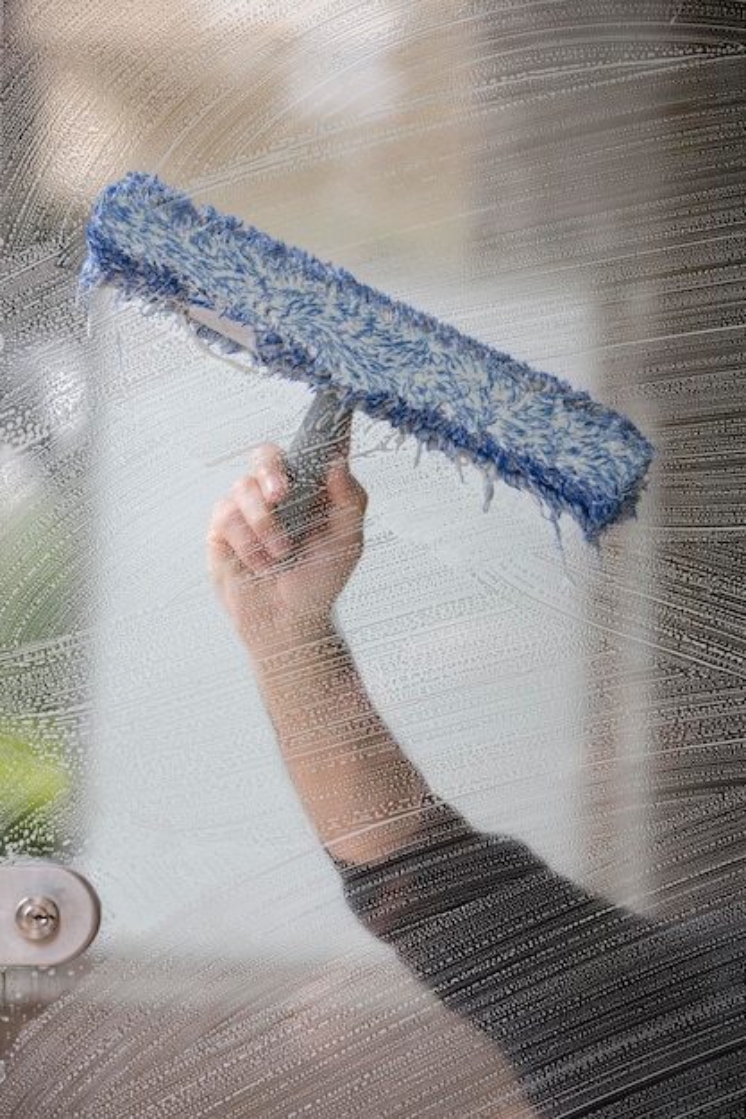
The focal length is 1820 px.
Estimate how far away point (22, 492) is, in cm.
107.3
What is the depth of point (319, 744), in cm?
103.9
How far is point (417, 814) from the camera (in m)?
1.032
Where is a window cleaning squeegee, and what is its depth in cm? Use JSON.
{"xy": [365, 356], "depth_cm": 104.0}
